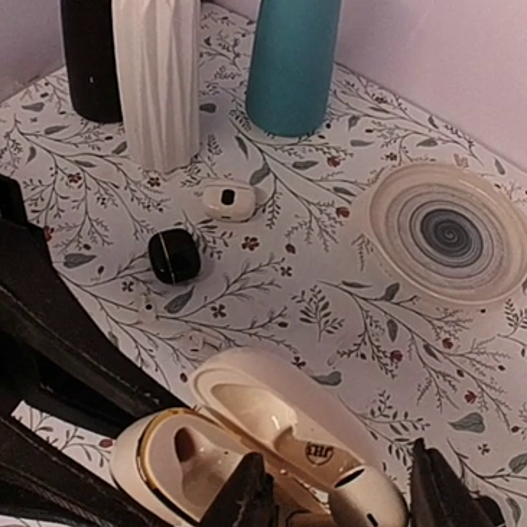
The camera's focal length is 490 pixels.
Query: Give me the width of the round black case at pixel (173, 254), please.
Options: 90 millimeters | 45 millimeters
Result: 45 millimeters
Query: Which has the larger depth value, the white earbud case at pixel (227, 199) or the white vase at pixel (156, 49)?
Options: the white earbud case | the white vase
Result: the white earbud case
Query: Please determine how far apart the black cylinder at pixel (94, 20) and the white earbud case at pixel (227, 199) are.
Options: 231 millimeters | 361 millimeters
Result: 231 millimeters
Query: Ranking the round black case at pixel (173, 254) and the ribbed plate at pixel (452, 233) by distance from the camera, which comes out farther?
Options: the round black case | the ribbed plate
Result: the ribbed plate
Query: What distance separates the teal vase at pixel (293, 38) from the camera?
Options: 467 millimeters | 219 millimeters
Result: 467 millimeters
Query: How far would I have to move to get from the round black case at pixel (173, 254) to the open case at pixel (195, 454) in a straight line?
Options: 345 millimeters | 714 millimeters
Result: 345 millimeters
